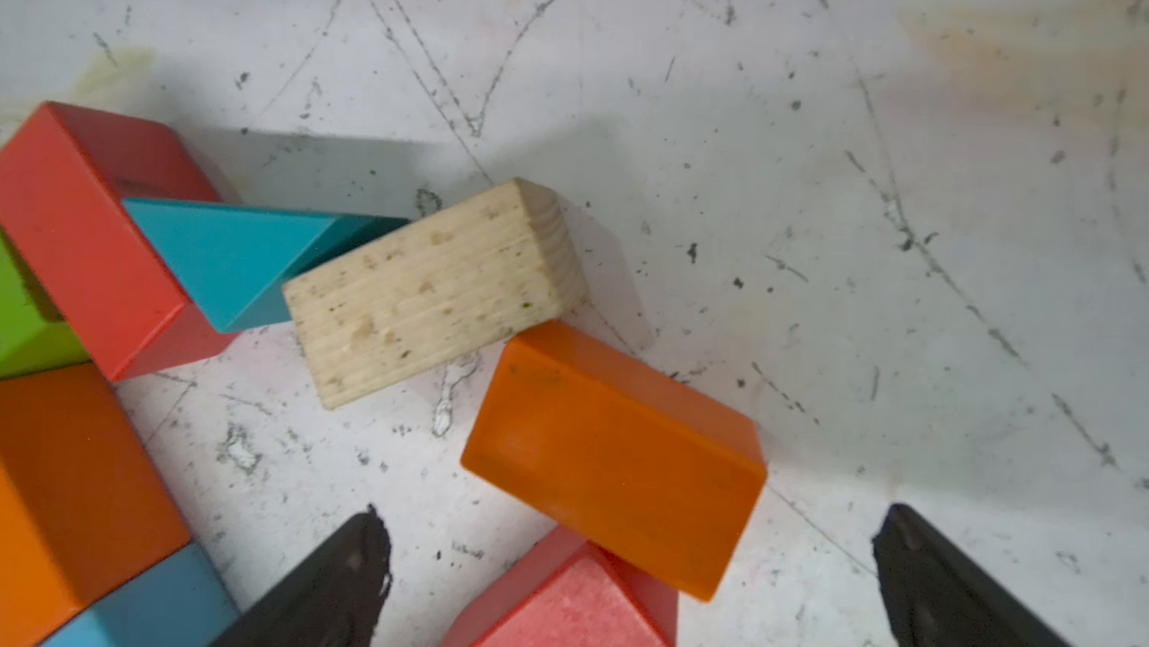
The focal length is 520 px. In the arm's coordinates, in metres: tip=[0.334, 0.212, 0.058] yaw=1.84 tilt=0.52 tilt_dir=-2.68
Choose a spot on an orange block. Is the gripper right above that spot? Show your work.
Orange block: at (614, 449)
Spot straight below the gripper: (634, 511)
Gap right in the picture ≈ -0.005 m
Gap up in the picture ≈ 0.012 m
Picture right, in the arm's axes = (cos(yaw), sin(yaw)) = (cos(1.84), sin(1.84)) = (-0.266, 0.964)
Picture up, in the arm's axes = (-sin(yaw), cos(yaw)) = (-0.964, -0.266)
Move = gap right * picture right + gap up * picture up = -0.005 * (-0.266, 0.964) + 0.012 * (-0.964, -0.266) = (-0.010, -0.008) m
Target = tip + move = (0.334, 0.212) + (-0.010, -0.008) = (0.324, 0.204) m
Distance to move = sqrt((-0.010)^2 + (-0.008)^2) = 0.013 m
Lined up (within 0.02 m)? 0.013 < 0.02, so yes
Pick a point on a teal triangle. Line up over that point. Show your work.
Teal triangle: at (230, 250)
Spot straight below the gripper: (634, 511)
Gap right in the picture ≈ -0.093 m
Gap up in the picture ≈ 0.051 m
Picture right, in the arm's axes = (cos(yaw), sin(yaw)) = (cos(1.84), sin(1.84)) = (-0.266, 0.964)
Picture up, in the arm's axes = (-sin(yaw), cos(yaw)) = (-0.964, -0.266)
Move = gap right * picture right + gap up * picture up = -0.093 * (-0.266, 0.964) + 0.051 * (-0.964, -0.266) = (-0.024, -0.103) m
Target = tip + move = (0.334, 0.212) + (-0.024, -0.103) = (0.310, 0.109) m
Distance to move = sqrt((-0.024)^2 + (-0.103)^2) = 0.106 m
Lined up already (within 0.02 m)? 0.106 >= 0.02, so no
